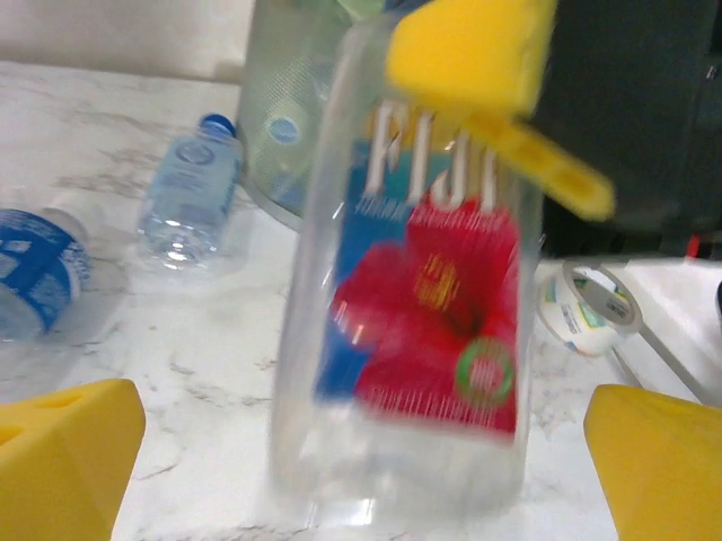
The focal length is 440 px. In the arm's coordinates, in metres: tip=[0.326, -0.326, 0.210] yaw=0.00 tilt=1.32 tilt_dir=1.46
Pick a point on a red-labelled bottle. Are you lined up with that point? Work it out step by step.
Red-labelled bottle: pixel (434, 317)
Where the gripper would land if it went straight down: (364, 406)
Error right in the picture ≈ 0.008 m
Error up in the picture ≈ 0.012 m
Picture right, in the arm's axes = (cos(yaw), sin(yaw)) = (cos(0.00), sin(0.00)) = (1.000, 0.000)
Picture up, in the arm's axes = (-sin(yaw), cos(yaw)) = (0.000, 1.000)
Move = error right · picture right + error up · picture up = 0.008 · (1.000, 0.000) + 0.012 · (0.000, 1.000) = (0.008, 0.012) m
Target = tip + move = (0.326, -0.326) + (0.008, 0.012) = (0.334, -0.314) m
Length of the move = √(0.008² + 0.012²) = 0.014 m
Lined up (within 0.02 m)? 0.014 < 0.02, so yes
